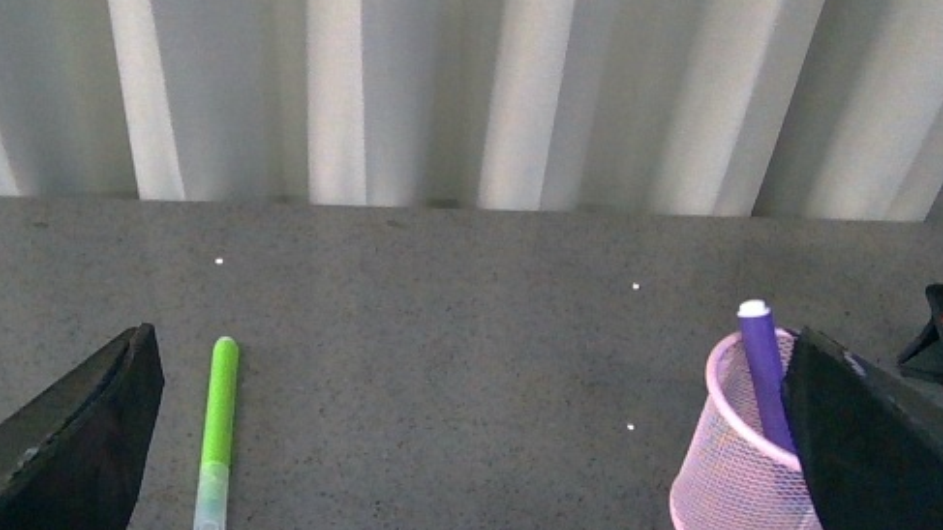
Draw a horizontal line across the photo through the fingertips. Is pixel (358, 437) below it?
Yes
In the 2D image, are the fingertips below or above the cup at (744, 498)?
Above
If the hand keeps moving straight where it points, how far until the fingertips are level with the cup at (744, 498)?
15.7 centimeters
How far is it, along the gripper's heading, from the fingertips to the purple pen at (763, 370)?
20.4 centimeters
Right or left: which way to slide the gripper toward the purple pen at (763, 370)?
Right
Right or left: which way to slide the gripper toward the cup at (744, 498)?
Right
